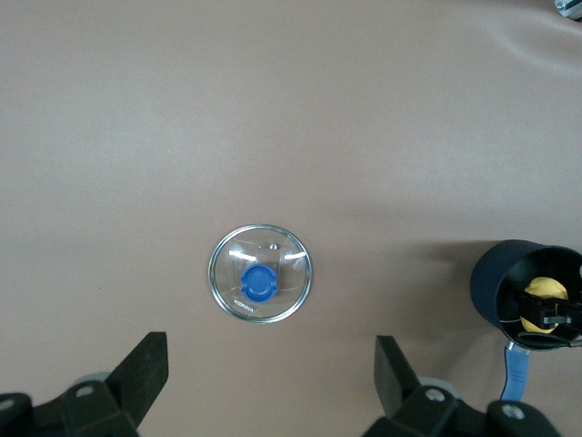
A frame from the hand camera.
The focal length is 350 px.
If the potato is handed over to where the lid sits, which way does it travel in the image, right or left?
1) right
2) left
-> 2) left
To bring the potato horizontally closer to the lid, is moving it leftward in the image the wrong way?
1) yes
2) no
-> 2) no
